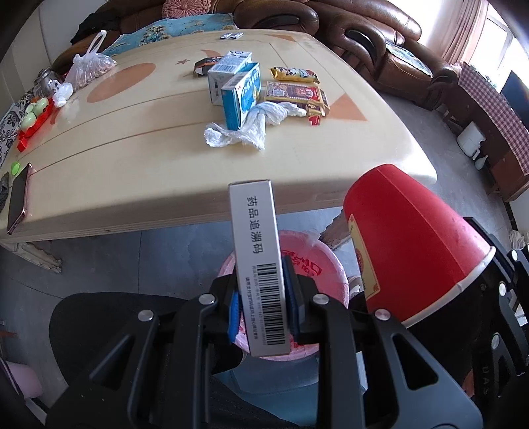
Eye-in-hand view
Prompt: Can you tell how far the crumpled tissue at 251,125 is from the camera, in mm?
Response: 240 mm or so.

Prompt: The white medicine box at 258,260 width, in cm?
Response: Around 2 cm across.

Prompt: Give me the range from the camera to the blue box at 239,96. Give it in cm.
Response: 20 cm from the camera.

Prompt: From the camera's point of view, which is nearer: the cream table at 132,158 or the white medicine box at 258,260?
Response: The white medicine box is closer to the camera.

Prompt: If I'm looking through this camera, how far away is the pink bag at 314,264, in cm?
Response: Maybe 45 cm.

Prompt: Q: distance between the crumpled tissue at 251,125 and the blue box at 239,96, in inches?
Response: About 2 in apart.

